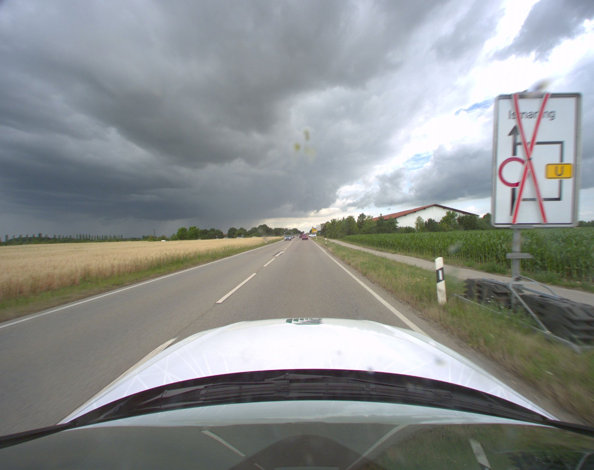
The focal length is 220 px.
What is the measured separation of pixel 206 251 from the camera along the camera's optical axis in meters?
18.5

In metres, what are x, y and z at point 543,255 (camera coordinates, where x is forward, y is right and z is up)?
(8.56, 9.35, -0.84)

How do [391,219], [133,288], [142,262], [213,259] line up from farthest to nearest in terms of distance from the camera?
[391,219] → [213,259] → [142,262] → [133,288]

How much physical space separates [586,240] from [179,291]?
14015 mm

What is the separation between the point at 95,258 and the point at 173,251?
4.85 metres

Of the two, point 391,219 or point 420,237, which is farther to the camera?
point 391,219

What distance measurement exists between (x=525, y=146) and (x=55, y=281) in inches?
497

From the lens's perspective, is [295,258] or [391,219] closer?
[295,258]

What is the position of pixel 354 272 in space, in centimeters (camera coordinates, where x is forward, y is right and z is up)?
(898, 214, -153)

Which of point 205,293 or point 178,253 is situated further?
point 178,253

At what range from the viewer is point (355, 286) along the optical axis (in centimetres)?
639

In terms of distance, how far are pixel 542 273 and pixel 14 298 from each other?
15.8m

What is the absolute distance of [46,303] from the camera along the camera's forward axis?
5.54m

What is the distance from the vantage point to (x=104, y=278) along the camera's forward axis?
840cm

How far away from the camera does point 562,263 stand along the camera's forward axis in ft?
26.4

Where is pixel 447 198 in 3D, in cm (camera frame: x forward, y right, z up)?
(402, 264, 63)

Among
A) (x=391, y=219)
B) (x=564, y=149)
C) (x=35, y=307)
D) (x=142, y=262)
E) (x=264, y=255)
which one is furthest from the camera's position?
(x=391, y=219)

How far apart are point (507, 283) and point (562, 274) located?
2.80 metres

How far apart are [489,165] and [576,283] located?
6.55 meters

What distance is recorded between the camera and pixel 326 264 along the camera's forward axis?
1151cm

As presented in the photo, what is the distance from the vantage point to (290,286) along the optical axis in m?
6.58

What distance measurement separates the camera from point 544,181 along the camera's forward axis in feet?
11.4

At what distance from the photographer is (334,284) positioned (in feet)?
22.7
